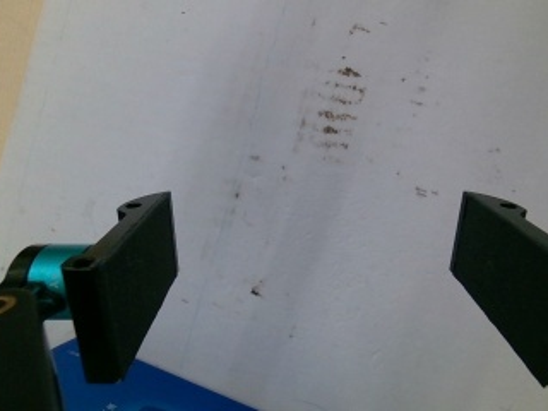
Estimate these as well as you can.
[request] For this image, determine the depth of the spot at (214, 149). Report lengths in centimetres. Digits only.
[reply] 29
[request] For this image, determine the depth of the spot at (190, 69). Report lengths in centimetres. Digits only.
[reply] 30
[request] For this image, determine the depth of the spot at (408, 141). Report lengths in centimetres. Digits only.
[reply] 27
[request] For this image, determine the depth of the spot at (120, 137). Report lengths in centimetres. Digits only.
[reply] 31
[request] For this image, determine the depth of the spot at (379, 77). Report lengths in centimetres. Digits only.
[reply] 27
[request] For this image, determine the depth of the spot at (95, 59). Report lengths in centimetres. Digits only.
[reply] 31
